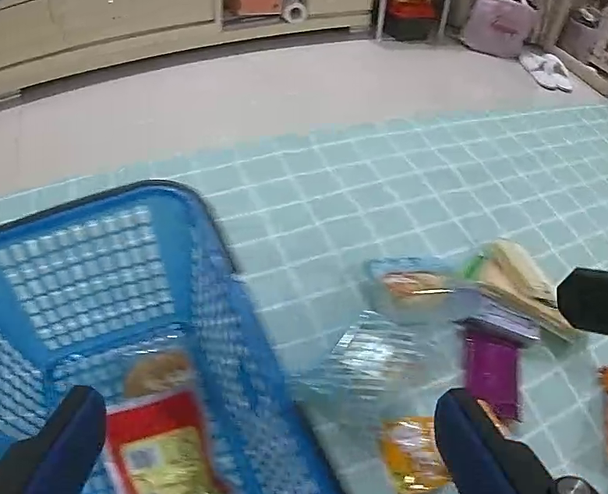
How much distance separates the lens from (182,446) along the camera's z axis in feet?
1.017

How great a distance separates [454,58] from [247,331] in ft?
5.656

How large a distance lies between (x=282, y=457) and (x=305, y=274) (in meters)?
0.223

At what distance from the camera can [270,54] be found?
5.105 feet

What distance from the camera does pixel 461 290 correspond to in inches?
14.92

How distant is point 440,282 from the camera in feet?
1.231

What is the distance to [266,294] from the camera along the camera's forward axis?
0.418 meters

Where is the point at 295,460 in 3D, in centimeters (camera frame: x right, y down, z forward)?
(-0.3, 10.0, 20.9)

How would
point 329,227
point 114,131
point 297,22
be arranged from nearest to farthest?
point 329,227 < point 114,131 < point 297,22

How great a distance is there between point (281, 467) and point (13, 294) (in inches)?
8.52

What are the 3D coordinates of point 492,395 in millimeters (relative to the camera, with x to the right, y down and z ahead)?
(145, 111, 332)

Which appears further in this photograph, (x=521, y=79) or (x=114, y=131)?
(x=521, y=79)

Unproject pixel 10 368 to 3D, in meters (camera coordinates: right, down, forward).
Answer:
(-0.201, 0.084, 0.279)

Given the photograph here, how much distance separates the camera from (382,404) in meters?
0.341

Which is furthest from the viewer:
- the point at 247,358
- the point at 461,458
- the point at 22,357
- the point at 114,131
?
the point at 114,131

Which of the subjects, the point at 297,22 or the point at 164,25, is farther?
the point at 297,22

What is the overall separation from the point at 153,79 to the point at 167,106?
168 mm

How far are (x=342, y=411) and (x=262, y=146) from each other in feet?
1.082

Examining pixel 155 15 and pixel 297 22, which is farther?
pixel 297 22

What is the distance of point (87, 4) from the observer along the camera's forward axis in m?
1.225

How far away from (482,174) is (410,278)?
9.90 inches

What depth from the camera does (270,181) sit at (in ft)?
1.680

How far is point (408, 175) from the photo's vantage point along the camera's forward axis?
0.539m
